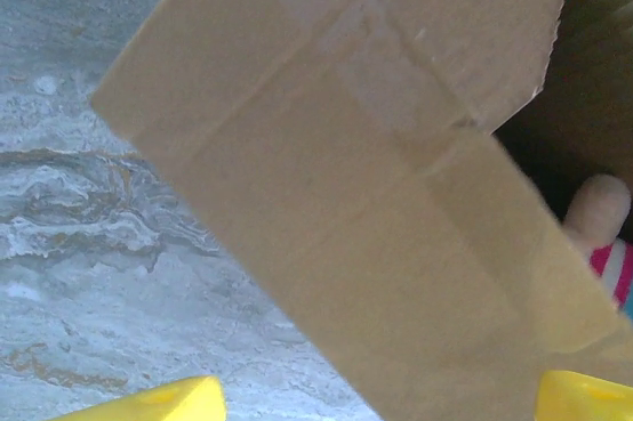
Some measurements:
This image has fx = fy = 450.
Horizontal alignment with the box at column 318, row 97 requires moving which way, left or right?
Left

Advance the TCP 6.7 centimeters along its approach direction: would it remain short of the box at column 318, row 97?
No

